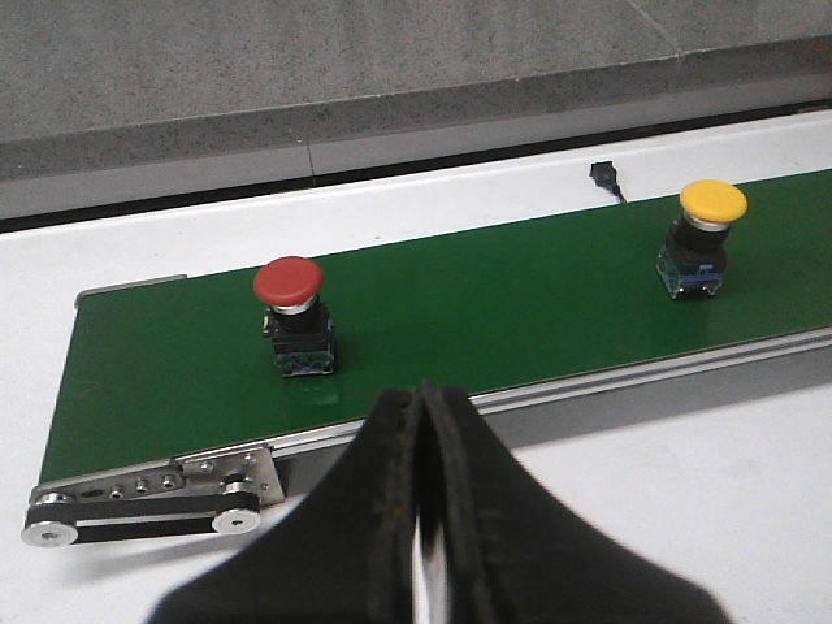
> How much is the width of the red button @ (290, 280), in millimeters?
37
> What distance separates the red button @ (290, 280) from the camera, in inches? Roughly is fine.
14
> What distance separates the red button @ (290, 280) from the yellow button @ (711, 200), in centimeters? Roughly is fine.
25
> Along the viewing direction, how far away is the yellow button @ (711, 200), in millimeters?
383
